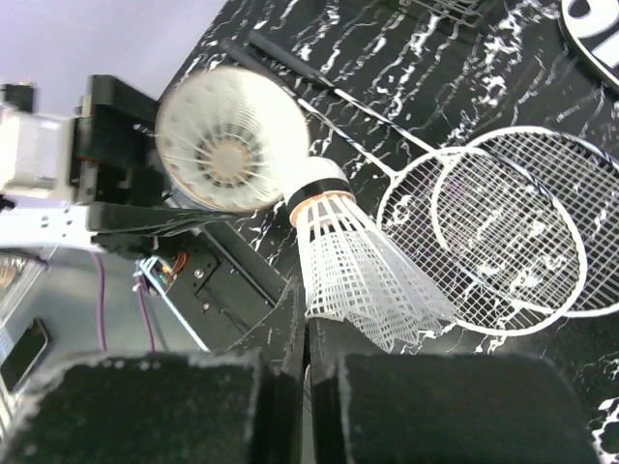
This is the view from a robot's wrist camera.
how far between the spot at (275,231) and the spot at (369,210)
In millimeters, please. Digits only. 150
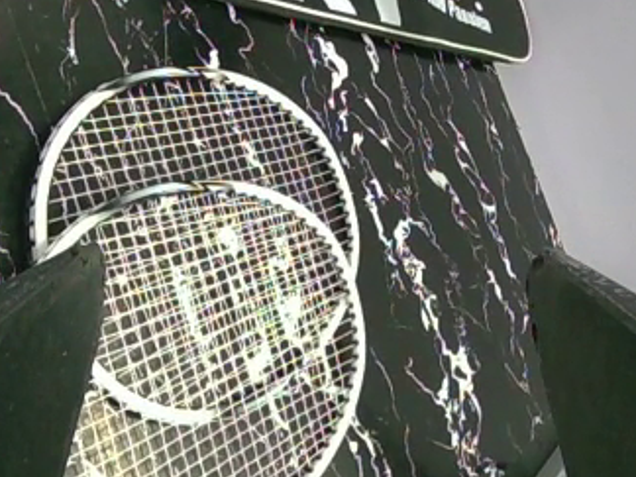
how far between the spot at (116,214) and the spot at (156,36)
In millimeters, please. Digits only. 121
